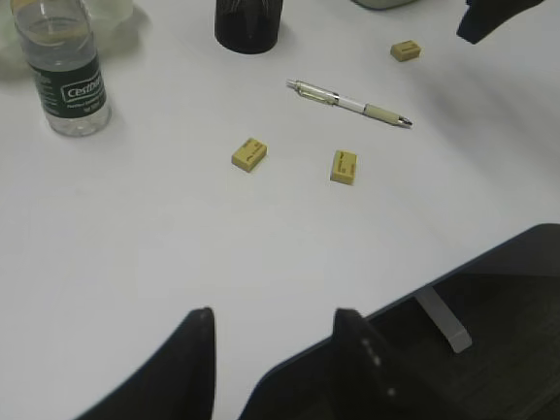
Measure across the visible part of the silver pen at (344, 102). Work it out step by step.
Real span ≈ 14.4 cm
Edges: (287, 84), (412, 125)
Span in the image = sqrt((412 - 287)^2 + (125 - 84)^2) = 132 px
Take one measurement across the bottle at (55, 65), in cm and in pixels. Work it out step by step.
Real span ≈ 5.1 cm
Edges: (34, 71), (96, 55)
Span in the image = sqrt((96 - 34)^2 + (71 - 55)^2) = 64 px
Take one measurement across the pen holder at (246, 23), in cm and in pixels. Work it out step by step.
Real span ≈ 7.4 cm
Edges: (215, 27), (279, 27)
Span in the image = 279 - 215 = 64 px
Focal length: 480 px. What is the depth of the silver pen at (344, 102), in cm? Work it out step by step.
Depth = focal length * real span / span in the image = 480 * 14.4 / 132 = 52.4 cm
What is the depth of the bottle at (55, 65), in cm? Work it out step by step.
Depth = focal length * real span / span in the image = 480 * 5.1 / 64 = 38.2 cm
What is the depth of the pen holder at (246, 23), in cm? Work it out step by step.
Depth = focal length * real span / span in the image = 480 * 7.4 / 64 = 55.5 cm
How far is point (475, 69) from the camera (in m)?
0.605
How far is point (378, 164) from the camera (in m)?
0.482
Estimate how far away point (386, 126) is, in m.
0.519
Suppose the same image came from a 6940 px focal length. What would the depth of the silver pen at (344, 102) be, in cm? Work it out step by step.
Depth = focal length * real span / span in the image = 6940 * 14.4 / 132 = 757.1 cm
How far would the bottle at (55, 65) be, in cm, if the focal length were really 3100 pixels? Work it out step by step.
Depth = focal length * real span / span in the image = 3100 * 5.1 / 64 = 247.0 cm
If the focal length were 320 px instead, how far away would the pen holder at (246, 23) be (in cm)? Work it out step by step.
Depth = focal length * real span / span in the image = 320 * 7.4 / 64 = 37.0 cm
